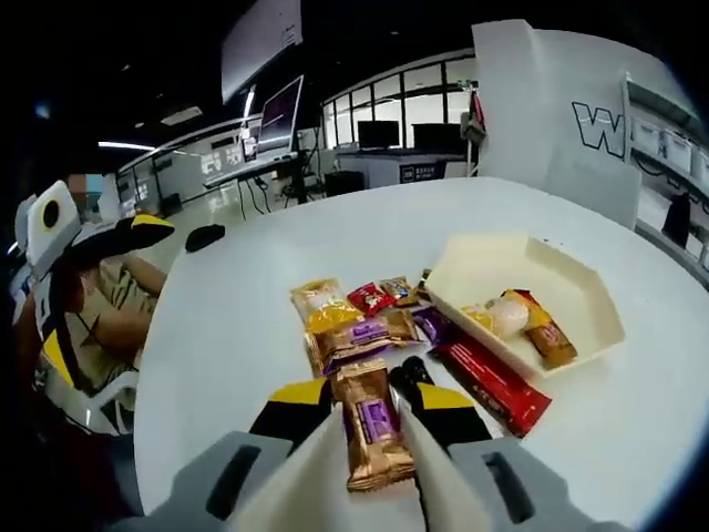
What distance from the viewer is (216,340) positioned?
7.36 inches

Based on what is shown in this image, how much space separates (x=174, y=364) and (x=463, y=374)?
0.254 metres

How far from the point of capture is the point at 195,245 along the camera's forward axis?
379 millimetres

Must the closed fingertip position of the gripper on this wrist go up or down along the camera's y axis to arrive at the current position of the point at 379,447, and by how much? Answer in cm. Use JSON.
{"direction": "down", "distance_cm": 3.3}

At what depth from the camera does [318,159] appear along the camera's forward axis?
427.6 cm

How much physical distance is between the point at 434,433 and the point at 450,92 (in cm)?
398.2

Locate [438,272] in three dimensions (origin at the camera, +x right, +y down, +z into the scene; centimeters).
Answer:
(6.2, -0.6, 19.9)

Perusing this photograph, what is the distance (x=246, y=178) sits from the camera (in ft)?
1.809

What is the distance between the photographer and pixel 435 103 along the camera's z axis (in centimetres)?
283.0

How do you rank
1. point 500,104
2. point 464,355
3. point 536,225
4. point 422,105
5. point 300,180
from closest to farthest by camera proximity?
point 464,355 < point 536,225 < point 300,180 < point 500,104 < point 422,105

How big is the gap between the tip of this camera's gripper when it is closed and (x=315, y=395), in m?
0.054

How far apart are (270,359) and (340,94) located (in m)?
6.116

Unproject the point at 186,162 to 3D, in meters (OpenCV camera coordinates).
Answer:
(-4.477, -2.881, 3.932)

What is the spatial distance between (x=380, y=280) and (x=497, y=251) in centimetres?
15.3

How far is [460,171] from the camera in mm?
2159

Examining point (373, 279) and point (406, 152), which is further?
point (406, 152)

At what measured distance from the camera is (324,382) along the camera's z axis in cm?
9.8

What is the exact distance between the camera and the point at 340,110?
4.587m

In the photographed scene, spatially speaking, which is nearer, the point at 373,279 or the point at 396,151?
the point at 373,279

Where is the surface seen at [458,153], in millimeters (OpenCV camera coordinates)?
(1014, -1404, 2209)

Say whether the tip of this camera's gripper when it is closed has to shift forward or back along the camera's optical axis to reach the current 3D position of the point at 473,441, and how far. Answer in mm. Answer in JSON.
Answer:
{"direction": "back", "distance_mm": 73}

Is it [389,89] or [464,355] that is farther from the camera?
[389,89]

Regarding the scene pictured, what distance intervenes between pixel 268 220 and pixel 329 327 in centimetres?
40.0

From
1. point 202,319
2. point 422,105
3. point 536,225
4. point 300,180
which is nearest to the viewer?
point 202,319

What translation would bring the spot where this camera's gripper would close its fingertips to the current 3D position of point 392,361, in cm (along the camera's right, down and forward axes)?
(0.7, 0.5, 3.3)

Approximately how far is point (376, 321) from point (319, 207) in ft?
1.354

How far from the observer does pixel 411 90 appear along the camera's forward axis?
9.933 feet
